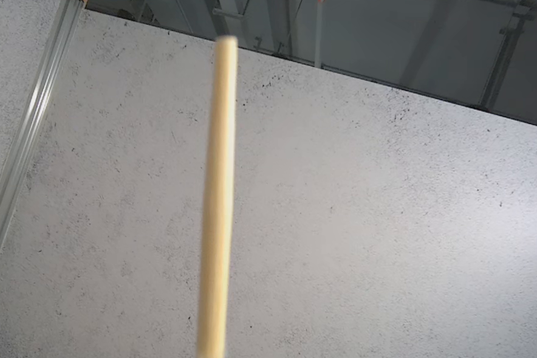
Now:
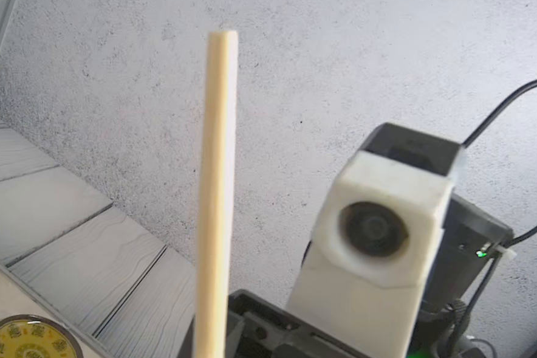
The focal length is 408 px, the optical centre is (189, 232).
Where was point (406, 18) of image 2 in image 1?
[313, 233]
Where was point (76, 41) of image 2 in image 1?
[48, 285]
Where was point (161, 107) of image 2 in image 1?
[128, 331]
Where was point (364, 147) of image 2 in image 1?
moved
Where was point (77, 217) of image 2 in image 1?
out of view
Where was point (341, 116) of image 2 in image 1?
[284, 317]
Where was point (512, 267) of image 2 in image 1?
out of view
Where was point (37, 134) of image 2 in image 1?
out of view
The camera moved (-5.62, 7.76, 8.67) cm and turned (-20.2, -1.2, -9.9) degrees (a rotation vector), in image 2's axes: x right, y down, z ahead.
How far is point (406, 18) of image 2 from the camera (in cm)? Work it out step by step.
In image 1: (313, 233)
Lens distortion: small, but non-square pixels can throw off triangulation
Depth ≈ 55.9 cm
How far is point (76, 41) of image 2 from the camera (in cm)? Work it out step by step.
In image 1: (48, 285)
Lens distortion: small, but non-square pixels can throw off triangulation
Depth ≈ 71.7 cm
